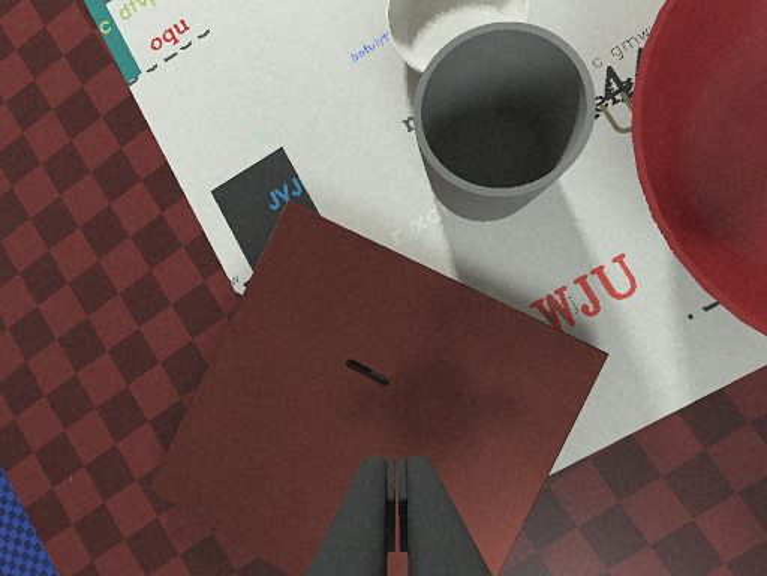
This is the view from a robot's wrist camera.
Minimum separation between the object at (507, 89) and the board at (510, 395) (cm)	2.8
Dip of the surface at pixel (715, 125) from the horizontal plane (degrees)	5
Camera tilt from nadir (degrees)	8
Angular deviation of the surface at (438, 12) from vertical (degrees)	90
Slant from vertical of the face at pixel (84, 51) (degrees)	90
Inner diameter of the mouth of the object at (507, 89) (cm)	5.6
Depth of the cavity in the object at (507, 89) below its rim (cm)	5.5
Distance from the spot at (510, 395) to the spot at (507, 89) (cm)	13.3
